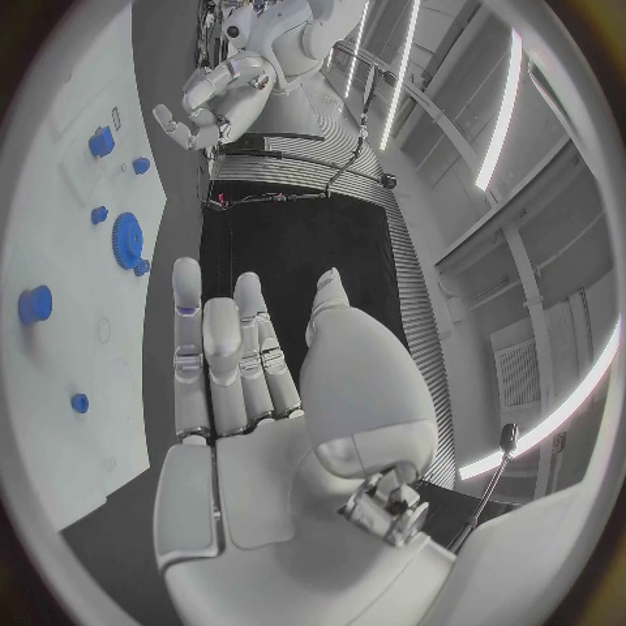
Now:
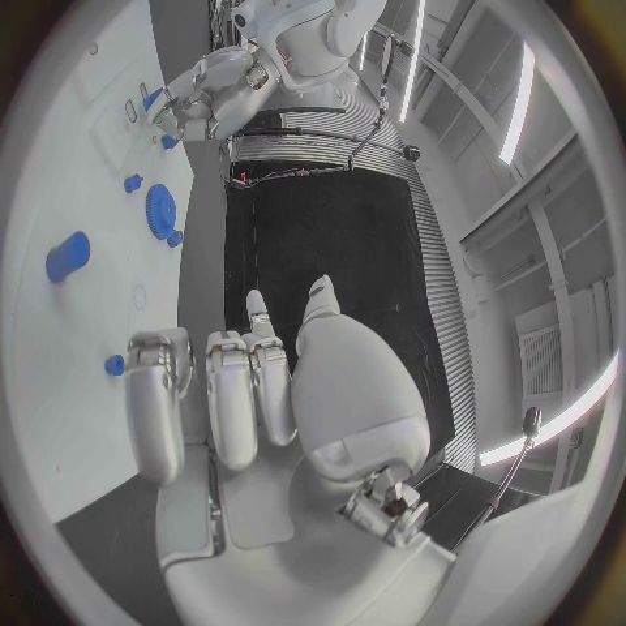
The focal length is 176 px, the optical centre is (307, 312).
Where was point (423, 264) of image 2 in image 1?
[398, 287]
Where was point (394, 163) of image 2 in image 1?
[372, 189]
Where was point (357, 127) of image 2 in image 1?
[337, 154]
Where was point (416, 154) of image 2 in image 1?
[393, 182]
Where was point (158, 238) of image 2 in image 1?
[124, 268]
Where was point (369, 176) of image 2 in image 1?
[347, 202]
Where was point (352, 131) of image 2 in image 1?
[332, 158]
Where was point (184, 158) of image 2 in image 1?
[157, 182]
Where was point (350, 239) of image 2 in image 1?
[325, 264]
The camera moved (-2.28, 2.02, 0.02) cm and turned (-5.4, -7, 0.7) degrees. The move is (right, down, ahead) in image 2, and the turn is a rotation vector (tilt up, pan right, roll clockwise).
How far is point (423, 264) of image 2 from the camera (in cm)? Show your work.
Same point in image 1: (398, 287)
Lens distortion: too large to triangulate
Depth by eye ≈ 115.1 cm
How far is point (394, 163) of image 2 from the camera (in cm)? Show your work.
Same point in image 1: (372, 189)
Lens distortion: too large to triangulate
Depth by eye ≈ 131.9 cm
